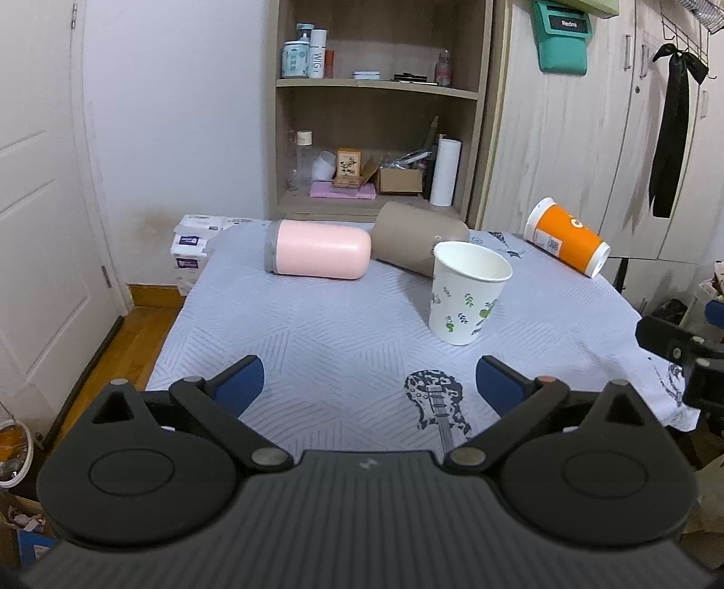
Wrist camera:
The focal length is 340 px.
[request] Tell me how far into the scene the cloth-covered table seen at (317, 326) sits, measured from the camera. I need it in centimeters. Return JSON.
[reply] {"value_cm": 31.5}
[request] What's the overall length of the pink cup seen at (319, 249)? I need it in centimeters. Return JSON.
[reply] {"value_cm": 11.6}
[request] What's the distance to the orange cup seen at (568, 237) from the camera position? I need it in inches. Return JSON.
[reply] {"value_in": 17.7}
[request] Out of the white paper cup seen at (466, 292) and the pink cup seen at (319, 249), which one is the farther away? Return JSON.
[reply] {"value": "pink cup"}
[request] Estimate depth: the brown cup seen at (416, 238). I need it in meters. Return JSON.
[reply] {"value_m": 0.383}
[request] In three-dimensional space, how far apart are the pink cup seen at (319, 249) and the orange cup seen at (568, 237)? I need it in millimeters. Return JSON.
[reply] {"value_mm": 372}
